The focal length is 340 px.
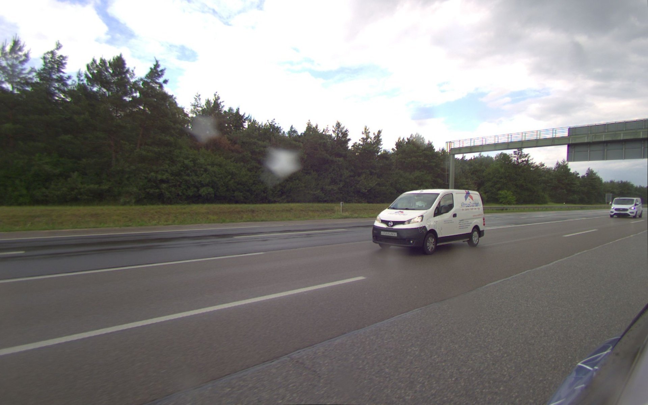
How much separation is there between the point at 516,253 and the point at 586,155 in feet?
111

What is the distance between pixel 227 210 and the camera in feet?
83.0

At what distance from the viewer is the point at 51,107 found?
82.2ft

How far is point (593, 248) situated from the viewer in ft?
34.7

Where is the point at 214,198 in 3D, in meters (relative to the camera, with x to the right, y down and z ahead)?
(-9.00, -0.04, 28.53)

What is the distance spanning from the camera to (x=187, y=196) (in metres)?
26.8

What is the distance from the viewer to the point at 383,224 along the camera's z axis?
32.4ft

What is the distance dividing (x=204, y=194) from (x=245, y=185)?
5.30 m

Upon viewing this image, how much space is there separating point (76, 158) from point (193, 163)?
8.88 m

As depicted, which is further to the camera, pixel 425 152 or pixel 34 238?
pixel 425 152

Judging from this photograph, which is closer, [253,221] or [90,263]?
[90,263]

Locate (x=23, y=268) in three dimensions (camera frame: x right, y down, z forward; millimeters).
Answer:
(-6090, 1390, 6897)

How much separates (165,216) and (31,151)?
10.7m

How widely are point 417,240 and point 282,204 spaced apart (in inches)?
905

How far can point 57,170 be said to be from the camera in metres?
22.5

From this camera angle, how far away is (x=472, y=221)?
1072 cm

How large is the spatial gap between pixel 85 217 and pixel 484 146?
135 ft

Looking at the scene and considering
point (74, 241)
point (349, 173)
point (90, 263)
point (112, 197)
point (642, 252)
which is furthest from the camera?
point (349, 173)

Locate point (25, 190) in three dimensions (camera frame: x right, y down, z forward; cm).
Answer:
(-1962, -54, 2233)

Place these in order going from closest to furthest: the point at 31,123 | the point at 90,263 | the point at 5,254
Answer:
the point at 90,263
the point at 5,254
the point at 31,123

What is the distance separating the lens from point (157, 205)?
2452cm

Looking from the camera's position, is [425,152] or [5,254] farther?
[425,152]

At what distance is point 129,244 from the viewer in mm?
10698
